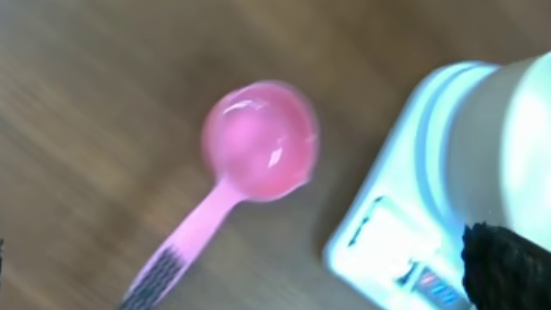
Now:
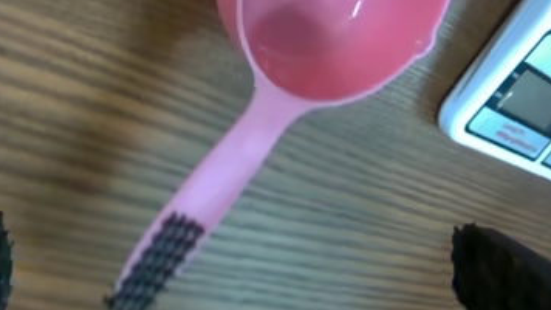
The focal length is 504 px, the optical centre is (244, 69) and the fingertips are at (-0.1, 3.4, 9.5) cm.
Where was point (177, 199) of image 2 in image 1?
[169, 240]
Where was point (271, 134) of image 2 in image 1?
[224, 208]
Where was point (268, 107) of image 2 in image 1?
[224, 191]
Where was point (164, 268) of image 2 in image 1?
[154, 292]
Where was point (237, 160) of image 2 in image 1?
[203, 219]
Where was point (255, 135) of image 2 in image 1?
[215, 207]
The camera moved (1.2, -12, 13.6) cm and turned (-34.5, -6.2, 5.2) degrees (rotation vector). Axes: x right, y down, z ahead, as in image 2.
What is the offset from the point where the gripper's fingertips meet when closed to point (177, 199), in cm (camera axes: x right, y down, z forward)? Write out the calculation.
Same point in image 1: (169, 240)
Lens distortion: small
Corrected for the turn = (169, 240) rotated by (34.5, 6.2, -5.2) degrees = (228, -70)
Disparity in y = -70 − 199 = -269 px
Pixels from centre = -70 − 69 = -139 px
Depth = (focal length × move down − pixels from centre × move ahead) / disparity = (504 × (-12) − (-139) × 13.6) / (-269) = (-6048 − (-1890.4)) / (-269) = -4157.6 / (-269) = 15.5 cm
Right of the camera = (x − centre x) × depth / focal length = (177 − 244) × 15.5 / 504 = -2.1 cm
Down from the camera = (y − centre y) × depth / focal length = (199 − 69) × 15.5 / 504 = 4.0 cm
From the fingertips = (right, down, depth) − fingertips = (-2.1, 4.0, 15.5) − (-0.1, 3.4, 9.5) = (-2.0, 0.6, 6.0) cm
Between the fingers? no
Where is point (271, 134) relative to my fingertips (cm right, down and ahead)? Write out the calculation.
Same point in image 1: (224, 208)
Lens distortion: small
Corrected for the turn = (224, 208) rotated by (34.5, 6.2, -5.2) degrees = (279, -107)
Disparity in y = -107 − 134 = -241 px
Pixels from centre = -107 − 69 = -176 px
Depth = (focal length × move down − pixels from centre × move ahead) / disparity = (504 × (-12) − (-176) × 13.6) / (-241) = (-6048 − (-2393.6)) / (-241) = -3654.4 / (-241) = 15.2 cm
Right of the camera = (x − centre x) × depth / focal length = (271 − 244) × 15.2 / 504 = 0.8 cm
Down from the camera = (y − centre y) × depth / focal length = (134 − 69) × 15.2 / 504 = 2.0 cm
From the fingertips = (right, down, depth) − fingertips = (0.8, 2.0, 15.2) − (-0.1, 3.4, 9.5) = (0.9, -1.4, 5.7) cm
Between the fingers? no
